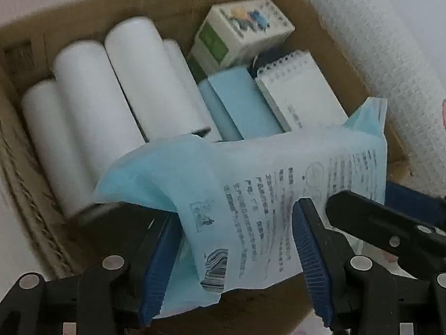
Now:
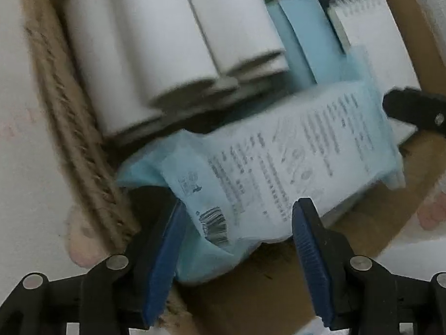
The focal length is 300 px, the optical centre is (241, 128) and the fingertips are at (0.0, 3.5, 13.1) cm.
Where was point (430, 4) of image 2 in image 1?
[357, 56]
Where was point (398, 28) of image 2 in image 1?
[328, 83]
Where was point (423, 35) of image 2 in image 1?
[355, 87]
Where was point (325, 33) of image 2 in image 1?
[255, 101]
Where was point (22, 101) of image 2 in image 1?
out of view
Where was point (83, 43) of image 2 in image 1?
[40, 137]
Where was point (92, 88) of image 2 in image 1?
[51, 175]
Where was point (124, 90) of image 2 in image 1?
[76, 177]
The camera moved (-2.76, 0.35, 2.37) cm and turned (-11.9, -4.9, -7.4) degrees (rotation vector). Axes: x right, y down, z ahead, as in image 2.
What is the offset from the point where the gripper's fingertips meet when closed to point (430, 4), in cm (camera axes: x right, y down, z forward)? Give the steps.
Same point in image 1: (357, 56)
Lens distortion: too large to triangulate
Estimated depth ~ 21.6 cm
Right of the camera ~ 17.2 cm
Down from the camera ~ -11.3 cm
From the fingertips = (right, down, depth) - fingertips = (17.2, -11.3, 21.6) - (0.0, 3.5, 13.1) = (17.2, -14.8, 8.5) cm
Between the fingers? no
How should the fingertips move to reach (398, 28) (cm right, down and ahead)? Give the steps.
Same point in image 1: (328, 83)
Lens distortion: too large to triangulate
Estimated depth ~ 24.2 cm
Right of the camera ~ 14.8 cm
Down from the camera ~ -9.3 cm
From the fingertips = (right, down, depth) - fingertips = (14.8, -9.3, 24.2) - (0.0, 3.5, 13.1) = (14.8, -12.8, 11.1) cm
Between the fingers? no
